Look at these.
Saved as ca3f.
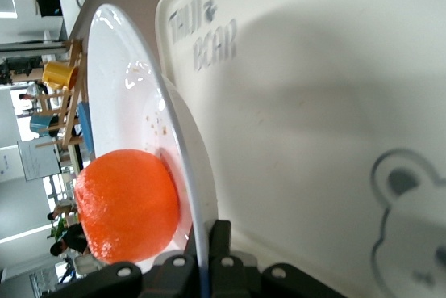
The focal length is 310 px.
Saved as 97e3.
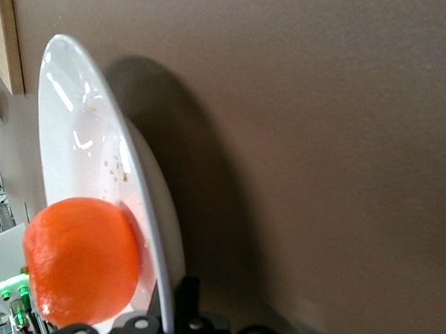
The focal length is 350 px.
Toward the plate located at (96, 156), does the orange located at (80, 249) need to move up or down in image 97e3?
Up.

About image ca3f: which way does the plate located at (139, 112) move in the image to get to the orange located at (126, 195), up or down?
Down.

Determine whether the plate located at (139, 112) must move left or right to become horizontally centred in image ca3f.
Right.

